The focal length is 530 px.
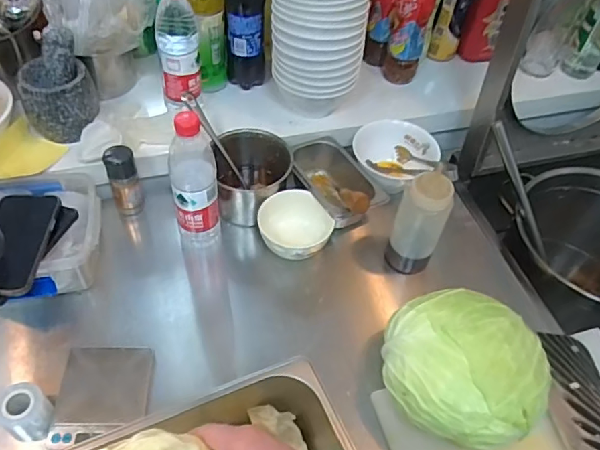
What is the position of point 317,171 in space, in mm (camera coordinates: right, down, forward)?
(31, -94, 929)

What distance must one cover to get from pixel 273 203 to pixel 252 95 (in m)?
0.28

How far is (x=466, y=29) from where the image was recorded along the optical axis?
3.493ft

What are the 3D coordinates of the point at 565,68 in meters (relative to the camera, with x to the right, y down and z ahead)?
(0.561, -0.330, 1.116)

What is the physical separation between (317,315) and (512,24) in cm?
54.4

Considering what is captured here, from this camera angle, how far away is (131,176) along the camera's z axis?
0.81 meters

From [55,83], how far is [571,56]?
3.181 ft

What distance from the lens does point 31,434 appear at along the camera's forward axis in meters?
0.61

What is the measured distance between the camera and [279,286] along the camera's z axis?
876 mm

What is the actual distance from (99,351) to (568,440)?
587 mm

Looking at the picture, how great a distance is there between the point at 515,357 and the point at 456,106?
0.63 m

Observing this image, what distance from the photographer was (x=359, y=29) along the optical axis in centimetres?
82.2

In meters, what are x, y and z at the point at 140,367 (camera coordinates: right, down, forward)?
(-0.197, 0.176, 0.650)

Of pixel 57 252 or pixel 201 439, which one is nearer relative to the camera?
pixel 201 439

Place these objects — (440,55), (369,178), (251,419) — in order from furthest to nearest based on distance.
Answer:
(440,55) > (369,178) > (251,419)

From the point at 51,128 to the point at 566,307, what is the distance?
0.91 metres

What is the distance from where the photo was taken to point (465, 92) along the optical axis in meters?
1.08

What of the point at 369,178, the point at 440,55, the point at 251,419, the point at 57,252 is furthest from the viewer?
the point at 440,55

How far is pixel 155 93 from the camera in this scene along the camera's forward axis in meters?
1.04

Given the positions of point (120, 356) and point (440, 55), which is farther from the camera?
point (440, 55)

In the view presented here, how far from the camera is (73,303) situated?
765 millimetres

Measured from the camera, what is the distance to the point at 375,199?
2.806 ft

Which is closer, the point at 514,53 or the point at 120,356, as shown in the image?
the point at 120,356
